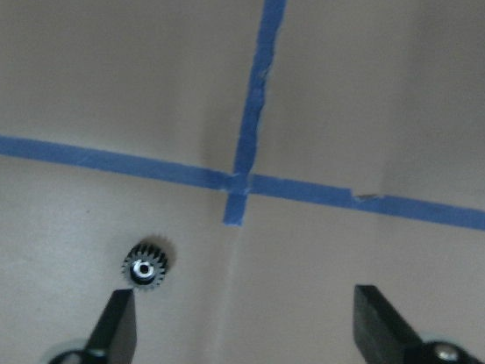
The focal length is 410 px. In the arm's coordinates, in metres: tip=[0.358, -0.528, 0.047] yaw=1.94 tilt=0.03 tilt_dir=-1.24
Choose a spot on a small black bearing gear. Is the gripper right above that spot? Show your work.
Small black bearing gear: at (145, 265)
Spot straight below the gripper: (239, 261)
Offset right in the picture ≈ -0.047 m
Offset up in the picture ≈ 0.000 m
Picture right, in the arm's axes = (cos(yaw), sin(yaw)) = (cos(1.94), sin(1.94)) = (-0.361, 0.933)
Picture up, in the arm's axes = (-sin(yaw), cos(yaw)) = (-0.933, -0.361)
Move = offset right · picture right + offset up · picture up = -0.047 · (-0.361, 0.933) + 0.000 · (-0.933, -0.361) = (0.017, -0.044) m
New position = tip + move = (0.358, -0.528) + (0.017, -0.044) = (0.375, -0.572) m
Length of the move = √(0.017² + (-0.044)²) = 0.047 m
Lined up (within 0.02 m)? 0.047 ≥ 0.02, so no
